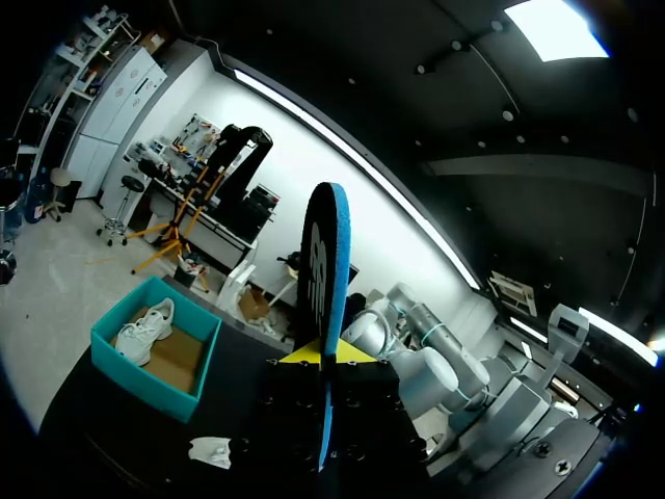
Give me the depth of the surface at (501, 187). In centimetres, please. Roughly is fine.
225 centimetres
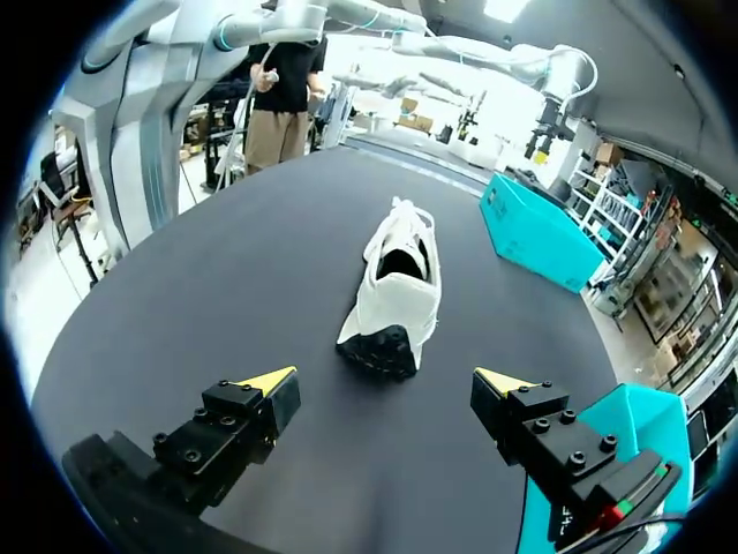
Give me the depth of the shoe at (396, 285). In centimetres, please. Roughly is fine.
19 centimetres
